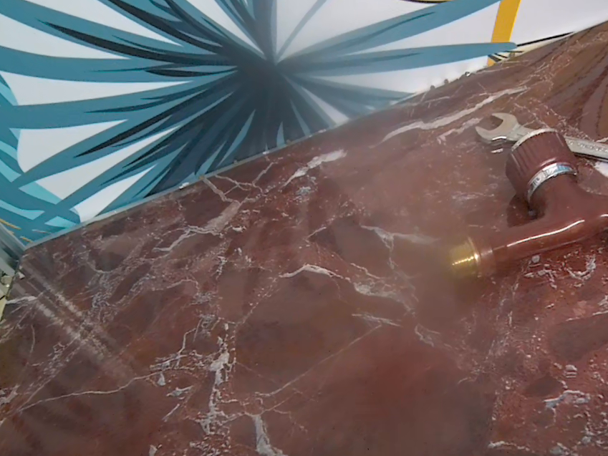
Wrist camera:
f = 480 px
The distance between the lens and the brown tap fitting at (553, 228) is 10.1 in.
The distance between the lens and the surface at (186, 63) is 17.0 in.
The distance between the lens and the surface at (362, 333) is 11.0 in.
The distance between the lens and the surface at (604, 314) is 9.2 in.
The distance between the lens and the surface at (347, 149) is 16.1 in.
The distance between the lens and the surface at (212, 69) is 17.2 in.
